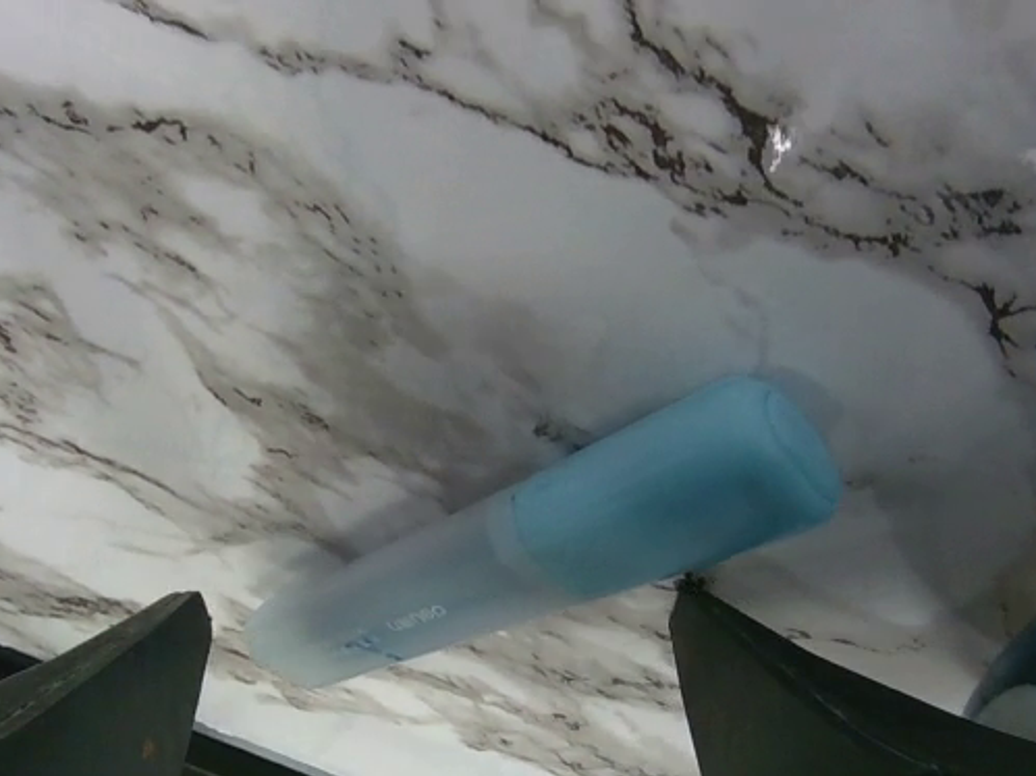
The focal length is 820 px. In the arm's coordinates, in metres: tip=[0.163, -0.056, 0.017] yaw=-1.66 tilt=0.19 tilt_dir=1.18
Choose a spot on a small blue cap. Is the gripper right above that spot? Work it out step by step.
Small blue cap: pixel (725, 472)
Going straight down, the gripper lands at: (437, 610)
Error right in the image ≈ 0.040 m
Error up in the image ≈ 0.051 m
Image right, in the arm's axes = (cos(yaw), sin(yaw)) = (cos(-1.66), sin(-1.66)) = (-0.089, -0.996)
Image up, in the arm's axes = (-sin(yaw), cos(yaw)) = (0.996, -0.089)
Move = error right × image right + error up × image up = 0.040 × (-0.089, -0.996) + 0.051 × (0.996, -0.089) = (0.047, -0.044) m
Target = tip + move = (0.163, -0.056) + (0.047, -0.044) = (0.210, -0.100) m
Distance to move = √(0.047² + (-0.044)²) = 0.064 m
Lined up (within 0.02 m)? 0.064 ≥ 0.02, so no
